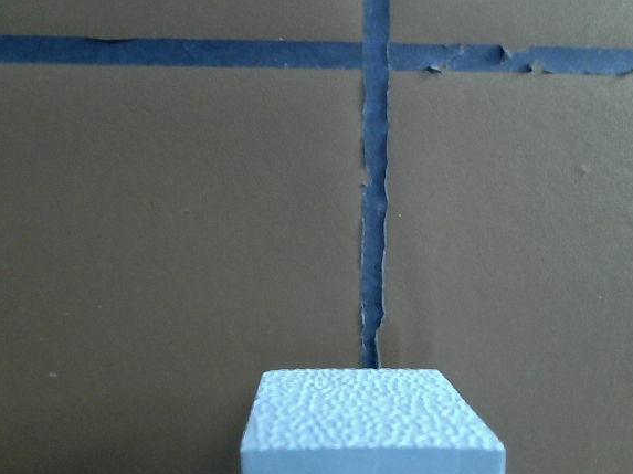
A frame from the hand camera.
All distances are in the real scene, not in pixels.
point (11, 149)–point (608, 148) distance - 22 cm
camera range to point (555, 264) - 20 cm
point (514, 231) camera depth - 19 cm
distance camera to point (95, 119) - 18 cm
